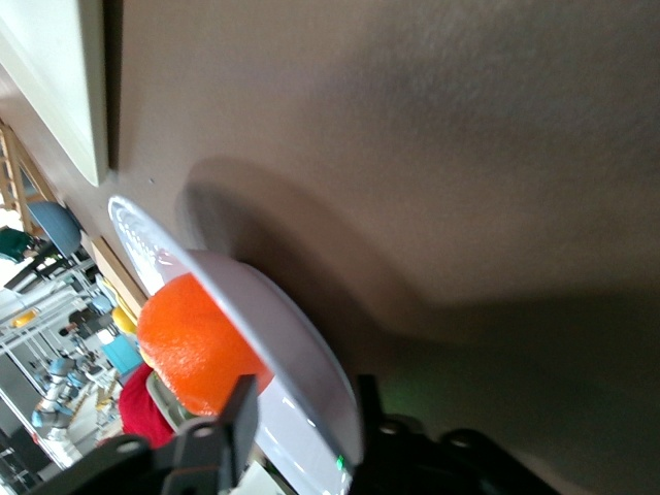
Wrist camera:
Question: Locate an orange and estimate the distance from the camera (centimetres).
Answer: column 196, row 344, 16 centimetres

